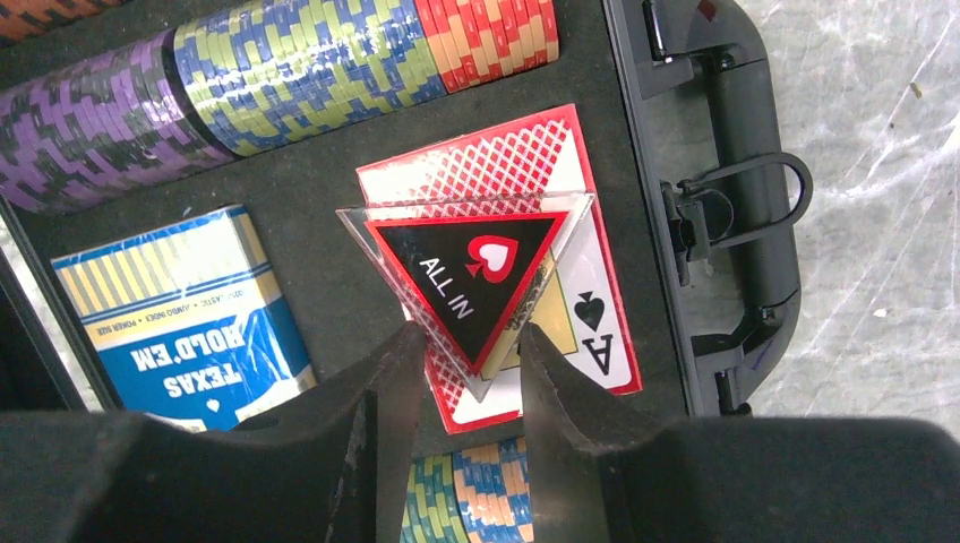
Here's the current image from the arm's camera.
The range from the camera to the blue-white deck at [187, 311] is 6 inches.
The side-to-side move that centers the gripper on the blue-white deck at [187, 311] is 4 inches left.
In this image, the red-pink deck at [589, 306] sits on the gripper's right.
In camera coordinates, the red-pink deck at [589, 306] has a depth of 6 inches.
